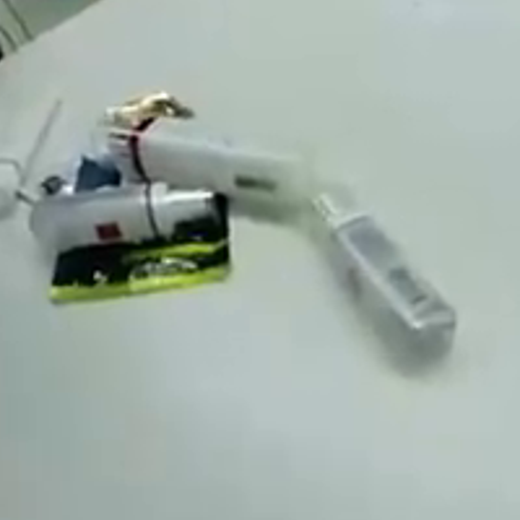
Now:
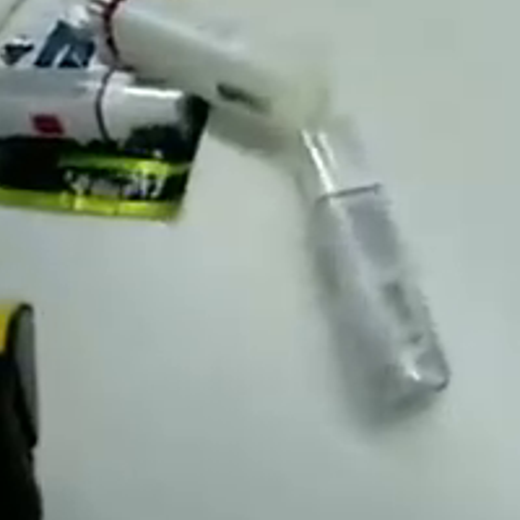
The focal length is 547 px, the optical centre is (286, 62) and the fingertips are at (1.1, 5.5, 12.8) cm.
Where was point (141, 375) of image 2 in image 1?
[232, 388]
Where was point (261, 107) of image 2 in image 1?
[272, 189]
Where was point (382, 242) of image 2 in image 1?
[382, 248]
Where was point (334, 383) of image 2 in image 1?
[372, 354]
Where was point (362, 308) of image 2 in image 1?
[378, 295]
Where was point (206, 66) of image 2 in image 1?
[222, 167]
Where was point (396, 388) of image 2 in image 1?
[416, 334]
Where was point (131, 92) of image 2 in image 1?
[170, 197]
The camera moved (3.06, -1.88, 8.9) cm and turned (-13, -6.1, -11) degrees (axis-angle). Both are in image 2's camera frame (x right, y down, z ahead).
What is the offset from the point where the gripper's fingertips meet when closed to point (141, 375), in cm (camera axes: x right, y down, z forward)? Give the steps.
Same point in image 1: (232, 388)
Lens distortion: large, but it has little effect on this depth
With the camera's turn undone = (232, 388) rotated by (13, 6.1, 11) degrees = (249, 227)
Disparity in y = 227 − 375 = -148 px
Pixels from centre = 227 − 62 = 165 px
Depth = (focal length × move down − pixels from centre × move ahead) ÷ disparity = (547 × (-1.88) − 165 × 8.9) ÷ (-148) = (-1028.36 − 1468.5) ÷ (-148) = -2496.86 ÷ (-148) = 16.9 cm
Right of the camera ≈ -5.2 cm
Down from the camera ≈ 11.3 cm
Offset = (right, down, depth) − fingertips = (-5.2, 11.3, 16.9) − (1.1, 5.5, 12.8) = (-6.3, 5.8, 4.1) cm
Would the fingertips close on that exact spot? no
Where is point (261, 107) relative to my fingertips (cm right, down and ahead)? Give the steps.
Same point in image 1: (272, 189)
Lens distortion: small
With the camera's turn undone = (272, 189) rotated by (13, 6.1, 11) degrees = (318, 64)
Disparity in x = 318 − 261 = 57 px
Pixels from centre = 318 − 286 = 32 px
Depth = (focal length × move right − pixels from centre × move ahead) ÷ disparity = (547 × 3.06 − 32 × 8.9) ÷ 57 = (1673.82 − 284.8) ÷ 57 = 1389.02 ÷ 57 = 24.4 cm
Right of the camera = (x − centre x) × depth ÷ focal length = (261 − 286) × 24.4 ÷ 547 = -1.1 cm
Down from the camera = (y − centre y) × depth ÷ focal length = (107 − 62) × 24.4 ÷ 547 = 2.0 cm
Offset = (right, down, depth) − fingertips = (-1.1, 2.0, 24.4) − (1.1, 5.5, 12.8) = (-2.2, -3.5, 11.6) cm
Would the fingertips close on that exact spot? no
